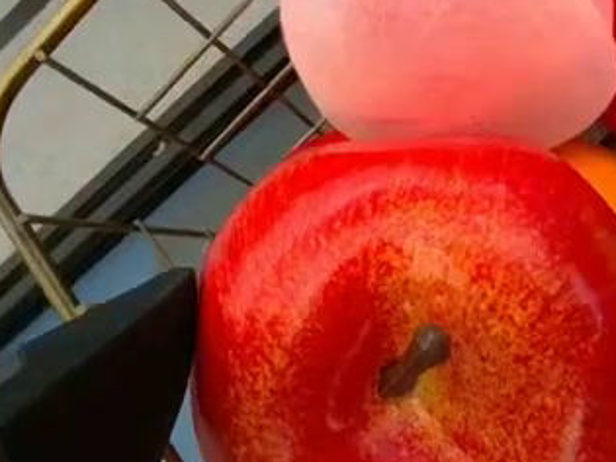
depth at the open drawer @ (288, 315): not in frame
